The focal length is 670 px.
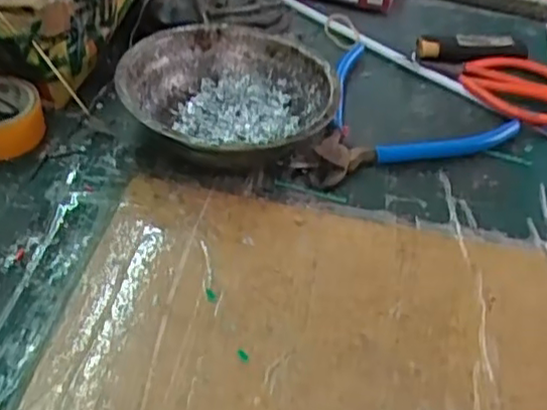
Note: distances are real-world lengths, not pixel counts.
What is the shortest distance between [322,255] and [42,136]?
18.1cm

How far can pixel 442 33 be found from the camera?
51.5 cm

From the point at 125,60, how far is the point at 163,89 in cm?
3.7

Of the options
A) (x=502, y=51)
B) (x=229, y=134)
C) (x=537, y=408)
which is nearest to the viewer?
(x=537, y=408)

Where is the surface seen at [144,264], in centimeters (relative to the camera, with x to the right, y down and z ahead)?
(-6.3, 2.9, 32.4)

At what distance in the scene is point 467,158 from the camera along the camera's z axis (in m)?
0.420

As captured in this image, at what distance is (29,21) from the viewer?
0.376 metres

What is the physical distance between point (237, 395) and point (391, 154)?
0.188 m

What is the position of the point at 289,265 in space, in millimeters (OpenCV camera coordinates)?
(8, 30, 335)

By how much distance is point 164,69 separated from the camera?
0.421 m

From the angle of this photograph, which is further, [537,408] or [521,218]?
[521,218]

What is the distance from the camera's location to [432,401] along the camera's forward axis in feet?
0.957

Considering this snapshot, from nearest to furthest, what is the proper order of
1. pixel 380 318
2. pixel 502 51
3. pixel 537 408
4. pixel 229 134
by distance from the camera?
pixel 537 408, pixel 380 318, pixel 229 134, pixel 502 51

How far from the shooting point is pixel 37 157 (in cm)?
38.0

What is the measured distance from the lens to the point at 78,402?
0.268 m

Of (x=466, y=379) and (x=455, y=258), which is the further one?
(x=455, y=258)

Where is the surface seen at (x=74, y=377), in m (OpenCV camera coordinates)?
(-0.084, 0.073, 0.276)

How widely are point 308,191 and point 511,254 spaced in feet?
0.372

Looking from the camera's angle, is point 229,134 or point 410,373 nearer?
point 410,373

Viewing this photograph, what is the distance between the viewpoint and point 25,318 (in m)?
0.301

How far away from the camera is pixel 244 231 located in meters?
0.352

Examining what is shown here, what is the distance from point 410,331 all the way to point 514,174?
151 millimetres

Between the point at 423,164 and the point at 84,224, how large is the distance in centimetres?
20.4
